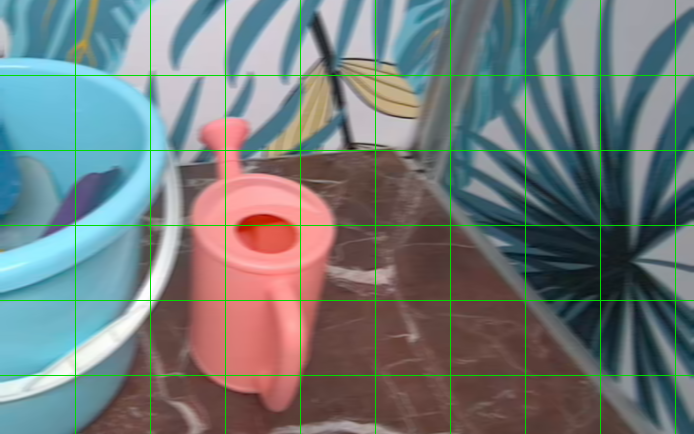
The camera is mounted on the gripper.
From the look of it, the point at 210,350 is 37.6 cm from the camera.
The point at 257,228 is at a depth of 36.4 cm.
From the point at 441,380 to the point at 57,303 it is 30.1 cm.
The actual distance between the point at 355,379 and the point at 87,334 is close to 21.9 cm.
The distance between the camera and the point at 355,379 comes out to 42.5 cm.
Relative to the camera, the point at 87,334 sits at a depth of 26.8 cm.
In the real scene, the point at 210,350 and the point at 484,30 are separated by 46.3 cm, point to point.
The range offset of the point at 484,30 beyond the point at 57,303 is 42.3 cm.
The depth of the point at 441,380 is 44.4 cm.
